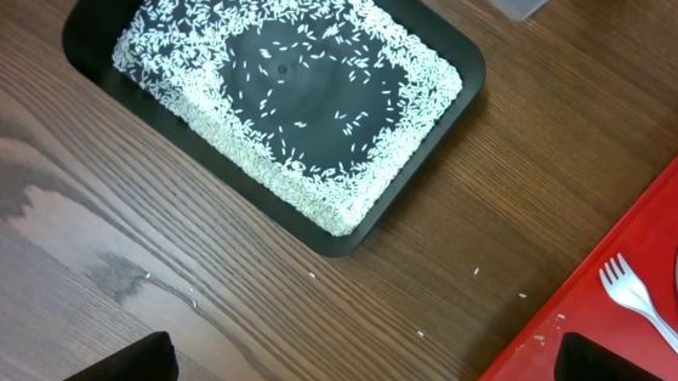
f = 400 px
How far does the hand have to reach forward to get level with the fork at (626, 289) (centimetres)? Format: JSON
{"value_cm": 18.9}
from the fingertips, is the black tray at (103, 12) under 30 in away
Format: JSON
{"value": true}
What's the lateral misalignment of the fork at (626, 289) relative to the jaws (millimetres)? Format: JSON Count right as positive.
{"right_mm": 211}
